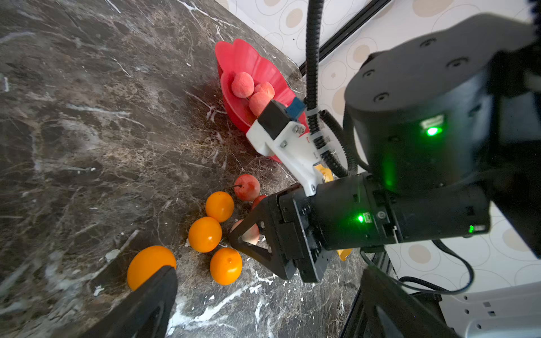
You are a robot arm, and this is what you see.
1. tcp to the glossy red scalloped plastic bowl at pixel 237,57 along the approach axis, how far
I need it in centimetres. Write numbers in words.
Thirty-four centimetres
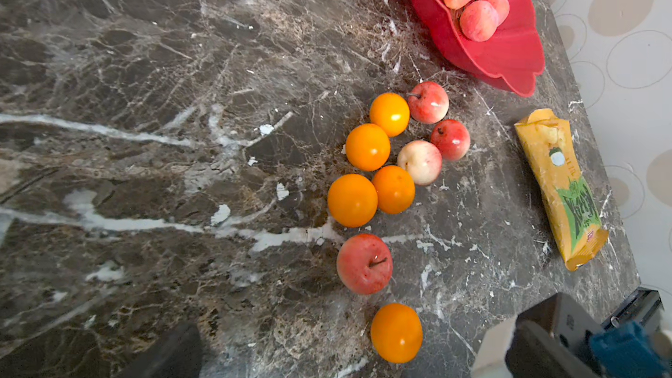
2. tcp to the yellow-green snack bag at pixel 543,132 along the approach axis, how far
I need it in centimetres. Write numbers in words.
Thirty-four centimetres
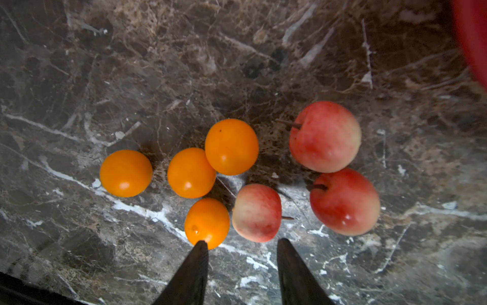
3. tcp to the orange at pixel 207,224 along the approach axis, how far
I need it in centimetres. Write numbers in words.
Two centimetres
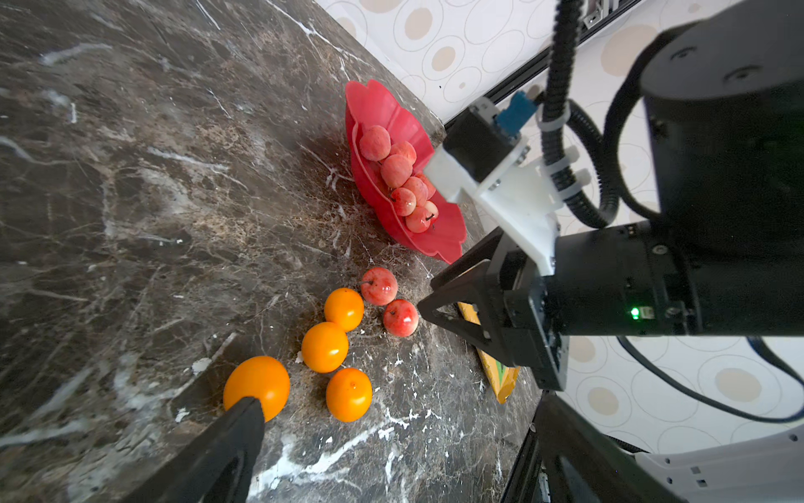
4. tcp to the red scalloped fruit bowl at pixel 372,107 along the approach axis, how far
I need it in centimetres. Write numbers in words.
Thirty-six centimetres
